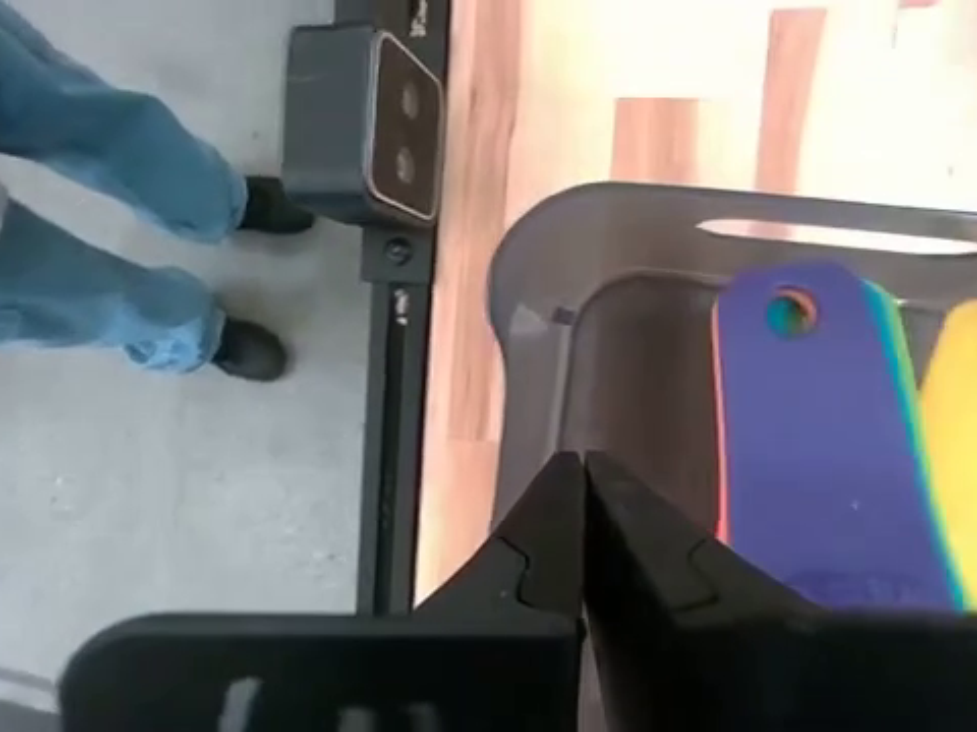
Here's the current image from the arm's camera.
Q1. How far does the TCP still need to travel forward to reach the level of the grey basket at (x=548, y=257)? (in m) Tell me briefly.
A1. That'd be 0.05 m.

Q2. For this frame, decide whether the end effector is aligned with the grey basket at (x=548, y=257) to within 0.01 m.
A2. no

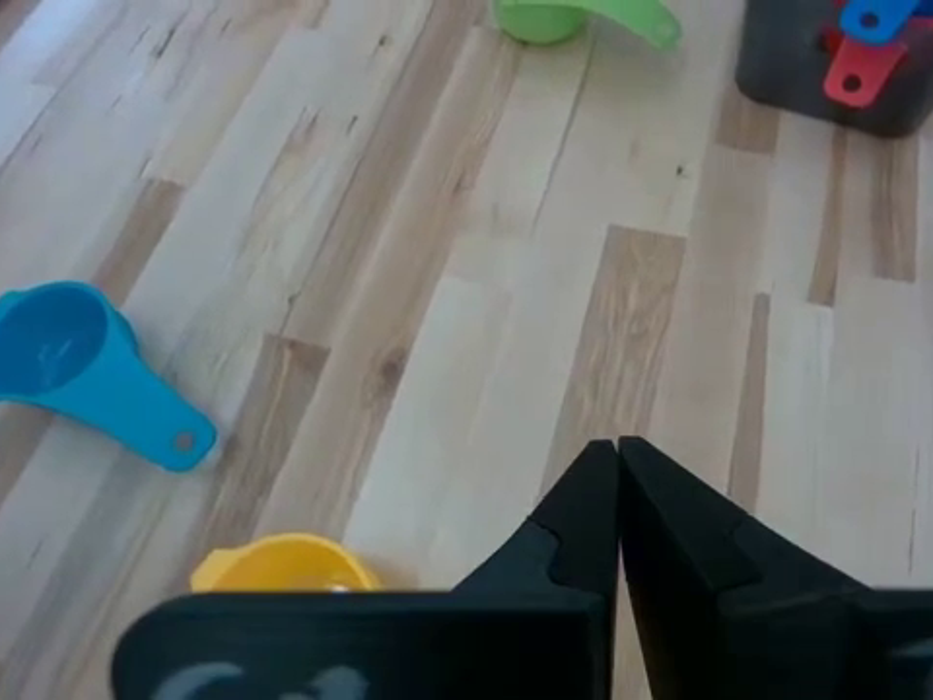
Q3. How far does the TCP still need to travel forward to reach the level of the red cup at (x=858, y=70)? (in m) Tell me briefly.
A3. That'd be 0.30 m.

